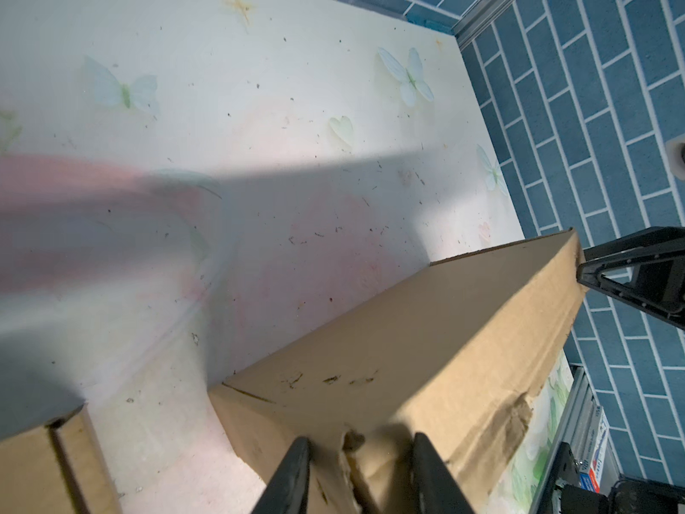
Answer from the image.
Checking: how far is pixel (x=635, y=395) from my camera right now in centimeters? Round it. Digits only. 57
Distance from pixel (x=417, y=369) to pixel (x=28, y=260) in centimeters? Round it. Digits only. 22
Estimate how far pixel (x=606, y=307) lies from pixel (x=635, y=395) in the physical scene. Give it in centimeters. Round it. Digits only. 20
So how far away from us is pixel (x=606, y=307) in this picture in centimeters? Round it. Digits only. 57
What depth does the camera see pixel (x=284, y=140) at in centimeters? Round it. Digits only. 29
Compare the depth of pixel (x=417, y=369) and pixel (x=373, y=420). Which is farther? pixel (x=417, y=369)
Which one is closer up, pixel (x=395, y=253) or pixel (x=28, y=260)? pixel (x=28, y=260)
